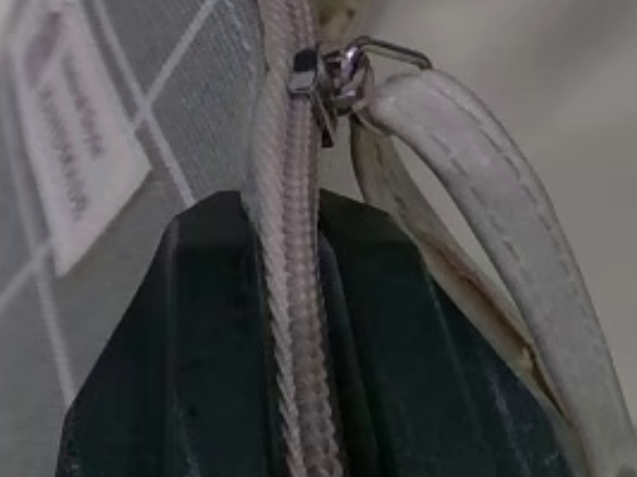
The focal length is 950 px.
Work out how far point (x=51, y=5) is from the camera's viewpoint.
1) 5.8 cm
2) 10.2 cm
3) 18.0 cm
3)
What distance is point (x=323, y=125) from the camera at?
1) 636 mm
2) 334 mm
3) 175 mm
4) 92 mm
4)
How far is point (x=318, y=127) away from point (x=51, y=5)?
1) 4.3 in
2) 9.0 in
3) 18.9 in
1)
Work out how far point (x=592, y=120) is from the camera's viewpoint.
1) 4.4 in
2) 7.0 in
2)
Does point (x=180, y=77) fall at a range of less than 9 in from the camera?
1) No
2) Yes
2)
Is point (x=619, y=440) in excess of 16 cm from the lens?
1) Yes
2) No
2)
